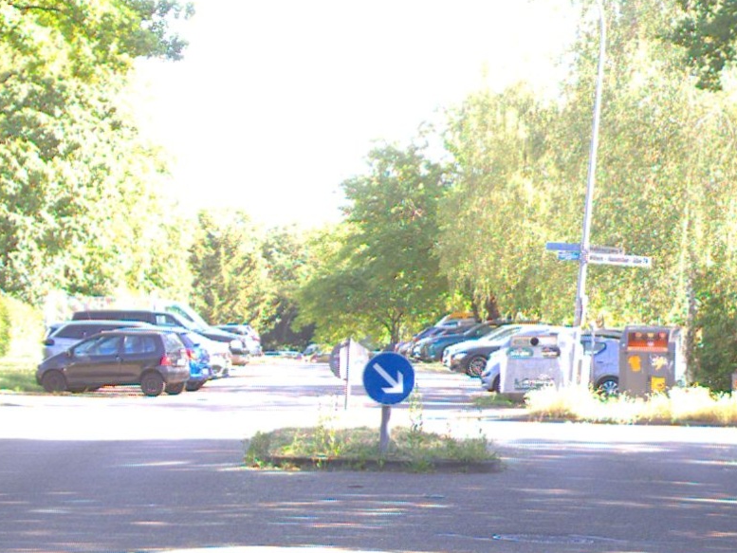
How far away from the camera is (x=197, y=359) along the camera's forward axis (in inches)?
2882

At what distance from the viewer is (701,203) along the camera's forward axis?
2949 inches

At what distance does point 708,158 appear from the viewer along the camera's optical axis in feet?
227

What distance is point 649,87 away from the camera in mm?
72654

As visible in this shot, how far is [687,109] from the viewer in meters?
73.6

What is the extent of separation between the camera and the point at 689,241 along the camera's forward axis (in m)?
74.4

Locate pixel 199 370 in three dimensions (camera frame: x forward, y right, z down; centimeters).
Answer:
(7348, -381, 211)

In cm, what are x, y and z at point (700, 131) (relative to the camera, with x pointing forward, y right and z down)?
(7468, 763, -332)

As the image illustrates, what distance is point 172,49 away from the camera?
4223 centimetres

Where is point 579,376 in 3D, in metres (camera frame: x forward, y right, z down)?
(69.00, 4.47, 2.11)

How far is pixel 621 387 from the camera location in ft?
214

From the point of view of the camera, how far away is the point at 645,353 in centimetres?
7333
